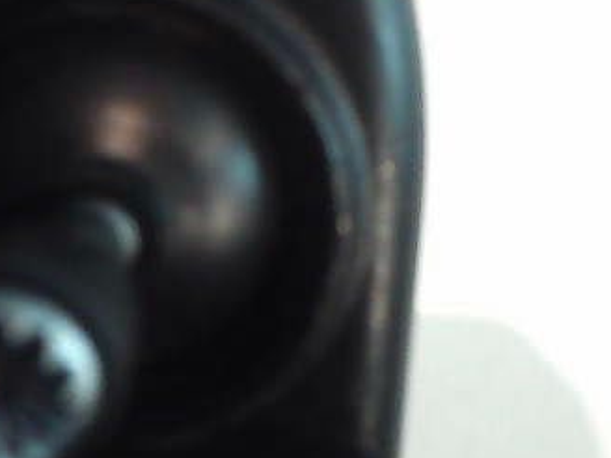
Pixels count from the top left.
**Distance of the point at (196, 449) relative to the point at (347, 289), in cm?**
~1.6 centimetres

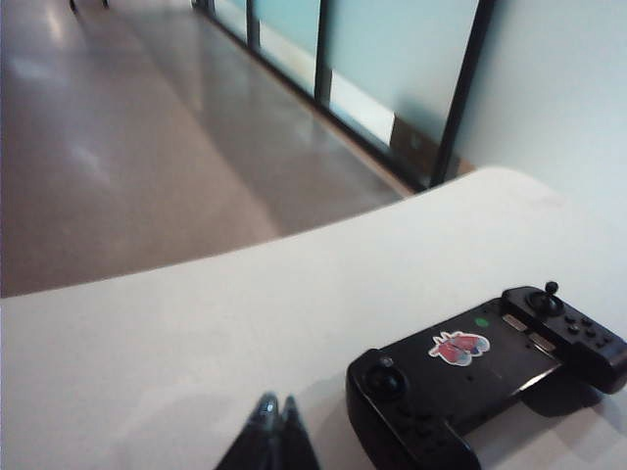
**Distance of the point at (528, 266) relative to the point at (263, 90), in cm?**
~259.4 centimetres

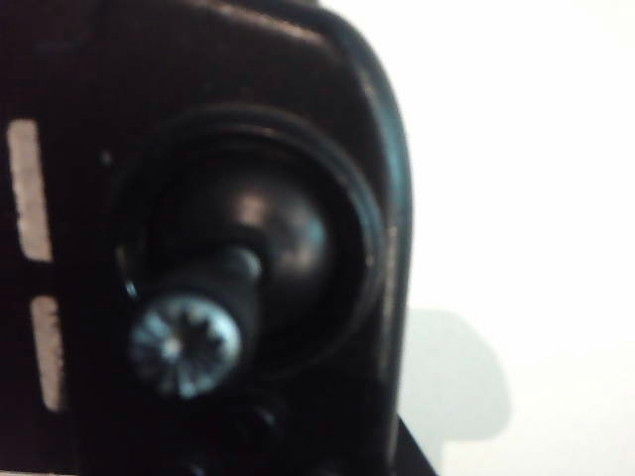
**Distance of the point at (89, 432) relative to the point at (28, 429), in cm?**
~1.1 centimetres

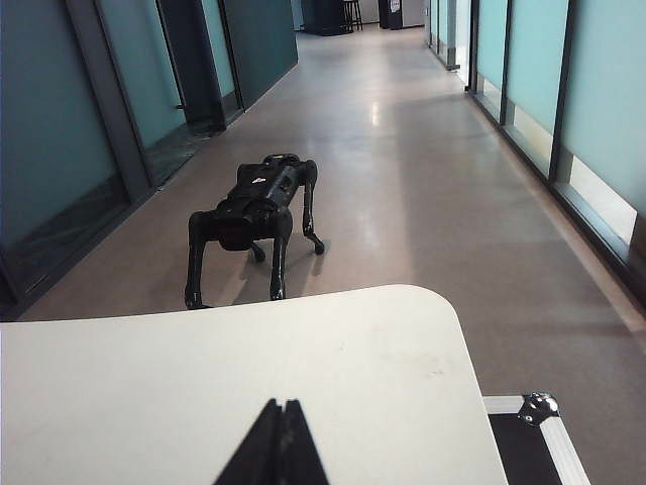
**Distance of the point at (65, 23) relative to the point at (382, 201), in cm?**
~173.2 centimetres

